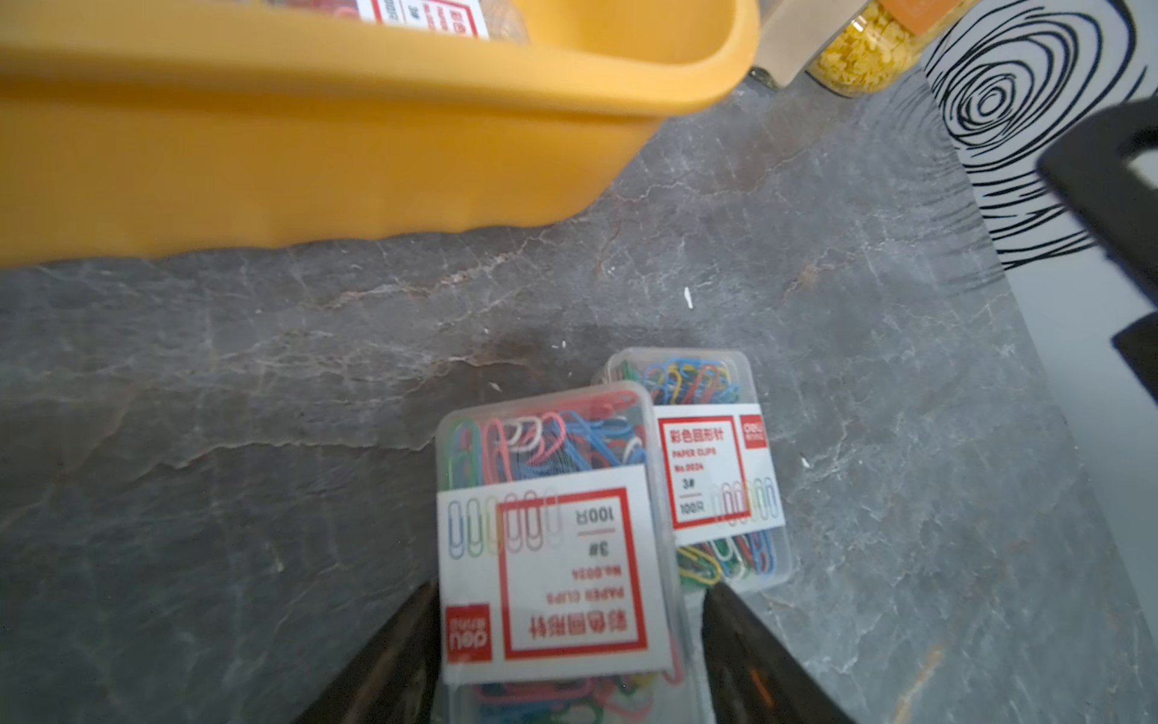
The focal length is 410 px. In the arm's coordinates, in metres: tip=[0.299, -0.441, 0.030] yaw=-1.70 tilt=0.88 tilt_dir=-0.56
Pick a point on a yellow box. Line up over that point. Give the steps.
Yellow box: at (202, 124)
Where the gripper would land: (575, 594)
Gap right in the picture ≈ -0.074 m
Gap up in the picture ≈ 0.067 m
Picture right, in the arm's axes = (cos(yaw), sin(yaw)) = (cos(-1.70), sin(-1.70)) = (-0.129, -0.992)
Picture up, in the arm's axes = (-sin(yaw), cos(yaw)) = (0.992, -0.129)
Move = gap right · picture right + gap up · picture up = -0.074 · (-0.129, -0.992) + 0.067 · (0.992, -0.129) = (0.076, 0.065) m
Goal = tip + move = (0.299, -0.441) + (0.076, 0.065) = (0.375, -0.376) m
Distance to move = √(0.076² + 0.065²) = 0.100 m
Lined up before moving (within 0.02 m)? 0.100 ≥ 0.02, so no
